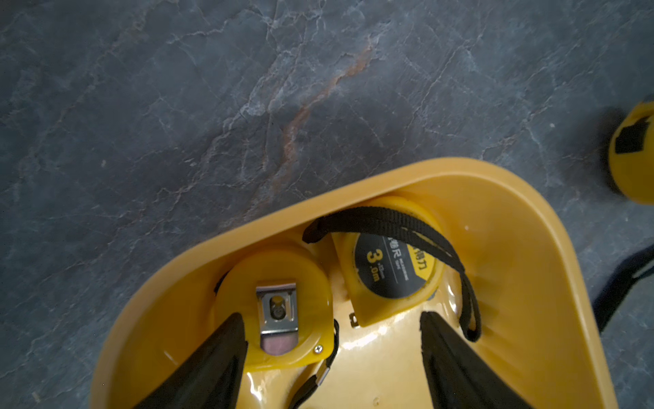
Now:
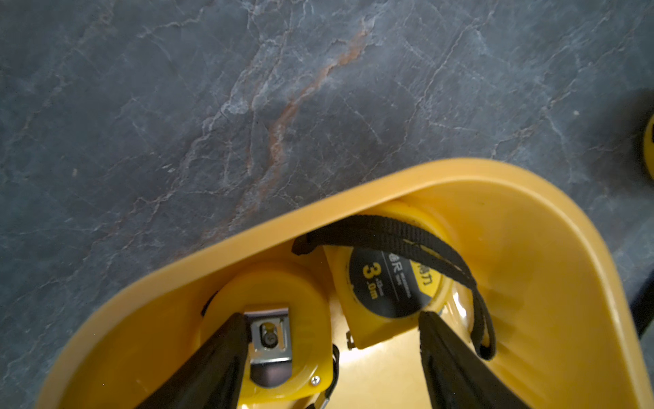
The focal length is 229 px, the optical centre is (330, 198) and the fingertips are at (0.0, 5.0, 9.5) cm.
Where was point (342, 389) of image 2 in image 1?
[342, 366]
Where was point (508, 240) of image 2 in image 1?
[490, 230]
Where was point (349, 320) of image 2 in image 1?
[353, 299]
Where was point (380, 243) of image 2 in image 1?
[383, 230]
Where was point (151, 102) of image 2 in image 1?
[177, 102]
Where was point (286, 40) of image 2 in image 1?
[300, 52]
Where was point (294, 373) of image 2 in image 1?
[300, 342]
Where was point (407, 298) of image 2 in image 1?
[405, 280]
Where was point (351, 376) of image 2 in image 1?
[351, 354]
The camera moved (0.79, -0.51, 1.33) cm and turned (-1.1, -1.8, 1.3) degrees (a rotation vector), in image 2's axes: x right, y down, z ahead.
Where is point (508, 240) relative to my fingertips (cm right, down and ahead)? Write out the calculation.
Match in image 1: (490, 230)
Lens distortion: small
Without the rotation = (490, 230) rotated by (1.1, 1.8, -1.3) degrees = (501, 222)
Disparity in y = 222 - 240 = -18 px
Pixels from centre = 222 - 198 = 24 px
Depth = (focal length * move down - pixels from centre * move ahead) / disparity = (229 * (-0.51) - 24 * 1.33) / (-18) = (-116.79 - 31.92) / (-18) = -148.71 / (-18) = 8.3 cm
Right of the camera = (x - centre x) * depth / focal length = (508 - 330) * 8.3 / 229 = 6.5 cm
Down from the camera = (y - centre y) * depth / focal length = (240 - 198) * 8.3 / 229 = 1.5 cm
Offset = (right, down, depth) - fingertips = (6.5, 1.5, 8.3) - (0.0, 5.0, 9.5) = (6.5, -3.5, -1.2) cm
Would the fingertips close on that exact spot? no
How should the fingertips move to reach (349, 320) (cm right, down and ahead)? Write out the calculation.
Match in image 1: (353, 299)
Lens distortion: small
Without the rotation = (353, 299) rotated by (1.1, 1.8, -1.3) degrees = (362, 294)
Disparity in y = 294 - 320 = -26 px
Pixels from centre = 294 - 198 = 96 px
Depth = (focal length * move down - pixels from centre * move ahead) / disparity = (229 * (-0.51) - 96 * 1.33) / (-26) = (-116.79 - 127.68) / (-26) = -244.47 / (-26) = 9.4 cm
Right of the camera: about 0.8 cm
Down from the camera: about 4.7 cm
Offset = (right, down, depth) - fingertips = (0.8, 4.7, 9.4) - (0.0, 5.0, 9.5) = (0.8, -0.3, -0.1) cm
Would the fingertips close on that exact spot? yes
